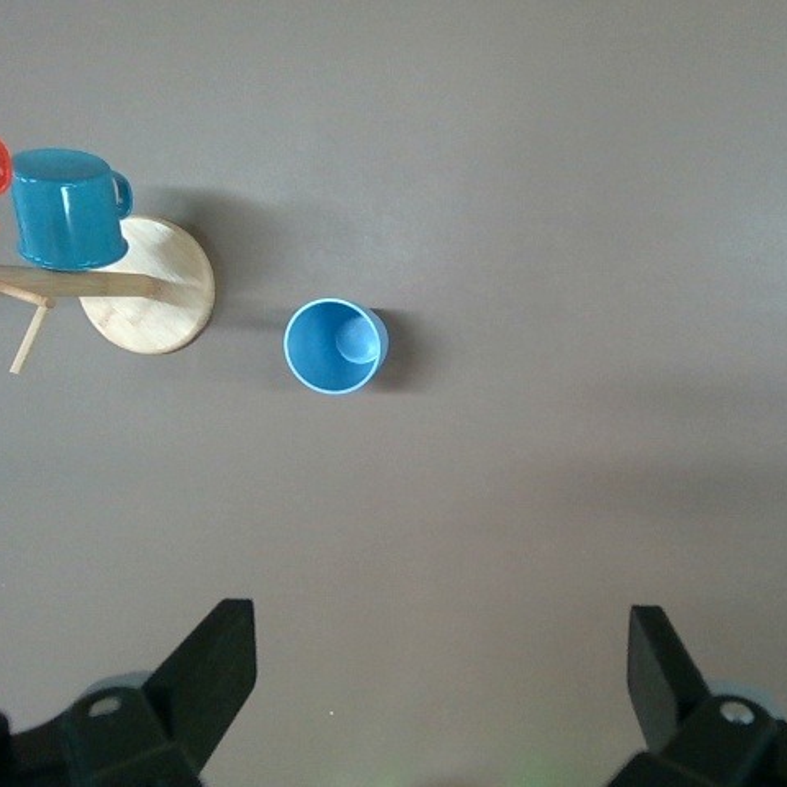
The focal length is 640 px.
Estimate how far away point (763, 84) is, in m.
0.57
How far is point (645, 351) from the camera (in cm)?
61.4
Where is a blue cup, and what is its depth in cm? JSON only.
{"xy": [72, 200], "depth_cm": 46.1}
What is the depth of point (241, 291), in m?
0.62
